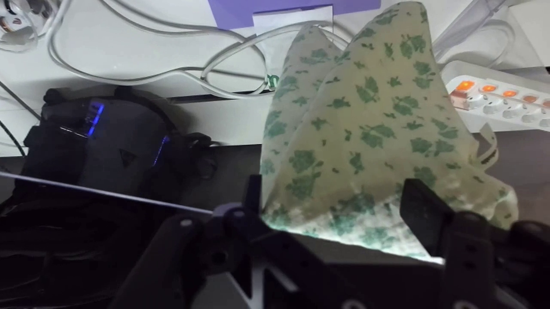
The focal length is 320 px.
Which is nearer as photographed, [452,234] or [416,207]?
[452,234]

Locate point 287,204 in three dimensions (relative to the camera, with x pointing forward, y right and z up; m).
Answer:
(0.152, 0.005, -0.024)

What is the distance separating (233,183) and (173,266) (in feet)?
2.19

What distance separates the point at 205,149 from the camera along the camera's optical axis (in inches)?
30.68

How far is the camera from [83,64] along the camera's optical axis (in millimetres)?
602

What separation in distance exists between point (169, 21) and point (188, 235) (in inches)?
19.89

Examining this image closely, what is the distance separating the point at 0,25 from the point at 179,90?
0.28 metres

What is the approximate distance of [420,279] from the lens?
89 millimetres

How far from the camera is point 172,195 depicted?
0.72m

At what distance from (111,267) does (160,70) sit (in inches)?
14.19

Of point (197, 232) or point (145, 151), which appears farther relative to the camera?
point (145, 151)

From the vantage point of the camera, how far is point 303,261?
0.09 meters

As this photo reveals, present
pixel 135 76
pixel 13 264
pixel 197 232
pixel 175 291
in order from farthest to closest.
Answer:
pixel 135 76, pixel 13 264, pixel 197 232, pixel 175 291

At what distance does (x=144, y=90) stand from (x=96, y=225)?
0.28 metres

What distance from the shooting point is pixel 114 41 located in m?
0.56

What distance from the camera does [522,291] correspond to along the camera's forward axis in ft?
0.37

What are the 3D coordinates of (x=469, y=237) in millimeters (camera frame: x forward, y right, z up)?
(99, 61, -26)

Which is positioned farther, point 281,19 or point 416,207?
point 281,19

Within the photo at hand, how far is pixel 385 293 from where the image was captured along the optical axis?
0.08 meters

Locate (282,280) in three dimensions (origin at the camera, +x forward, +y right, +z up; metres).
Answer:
(0.084, 0.001, -0.033)

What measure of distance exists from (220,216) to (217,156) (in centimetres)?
68.2

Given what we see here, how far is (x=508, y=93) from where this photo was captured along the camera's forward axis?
1.809 feet

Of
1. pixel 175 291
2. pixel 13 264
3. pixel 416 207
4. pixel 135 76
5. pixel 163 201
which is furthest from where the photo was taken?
pixel 163 201
